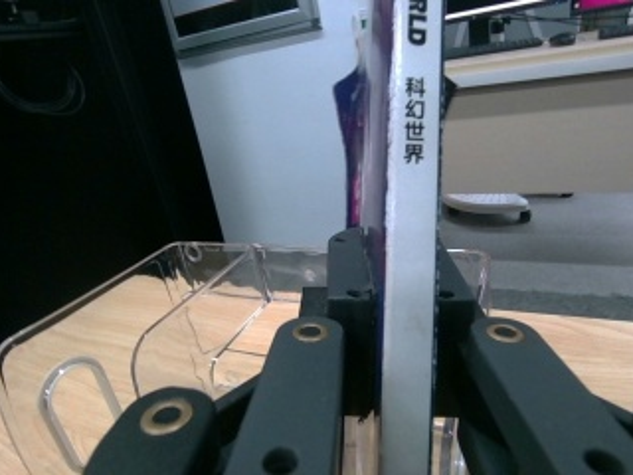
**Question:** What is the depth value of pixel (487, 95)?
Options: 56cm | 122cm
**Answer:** 122cm

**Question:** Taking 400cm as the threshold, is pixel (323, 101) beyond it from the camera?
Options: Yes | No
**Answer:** No

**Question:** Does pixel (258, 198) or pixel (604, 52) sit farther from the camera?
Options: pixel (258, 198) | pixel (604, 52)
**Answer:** pixel (258, 198)

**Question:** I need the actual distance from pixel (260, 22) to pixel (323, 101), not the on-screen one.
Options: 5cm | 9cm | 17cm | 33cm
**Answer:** 33cm

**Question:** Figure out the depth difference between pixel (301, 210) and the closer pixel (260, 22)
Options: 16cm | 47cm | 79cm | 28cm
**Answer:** 28cm

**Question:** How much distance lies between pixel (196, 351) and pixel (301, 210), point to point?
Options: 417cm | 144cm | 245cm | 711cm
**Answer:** 144cm

